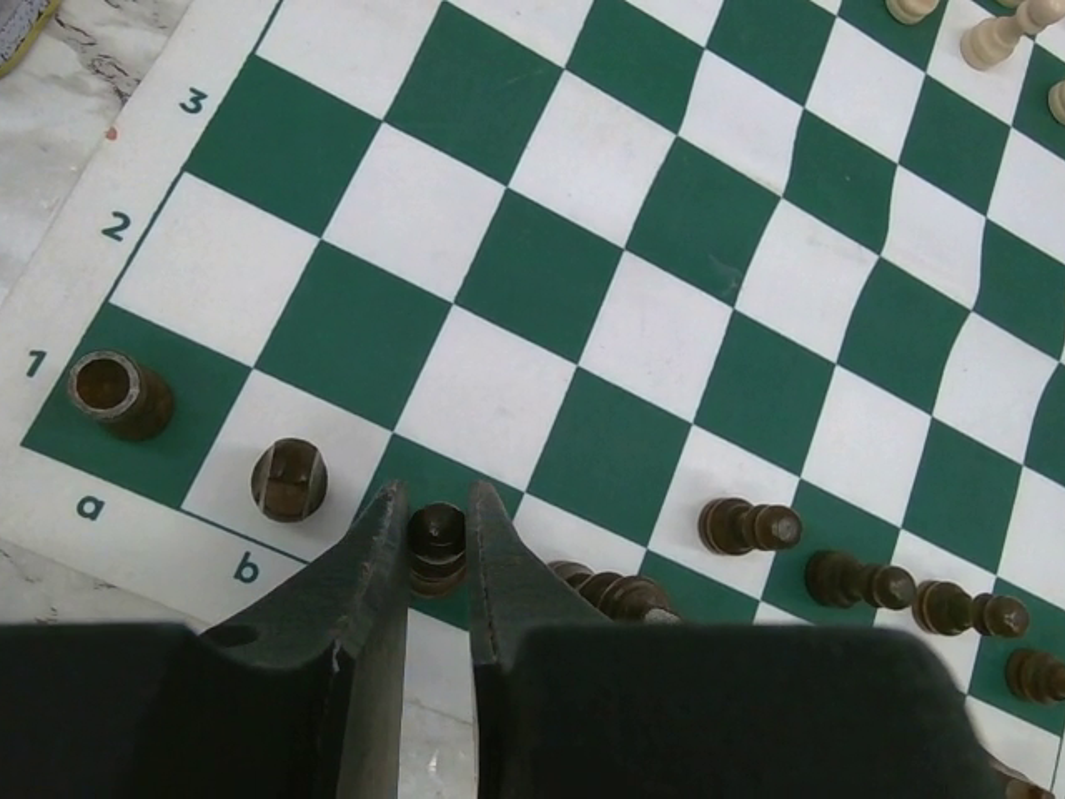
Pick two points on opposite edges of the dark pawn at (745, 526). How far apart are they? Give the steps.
True size ≈ 2.7 cm
Edge pixels: (698, 526), (801, 526)
Apparent size = 801 − 698 = 103 px
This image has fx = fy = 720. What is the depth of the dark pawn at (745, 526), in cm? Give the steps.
Distance from the camera = focal length × true size ÷ apparent size = 720 × 2.7 ÷ 103 = 18.9 cm
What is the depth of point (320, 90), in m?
0.186
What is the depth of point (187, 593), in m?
0.163
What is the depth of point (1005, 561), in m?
0.219
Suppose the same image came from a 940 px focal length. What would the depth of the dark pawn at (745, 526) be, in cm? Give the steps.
Distance from the camera = focal length × true size ÷ apparent size = 940 × 2.7 ÷ 103 = 24.6 cm
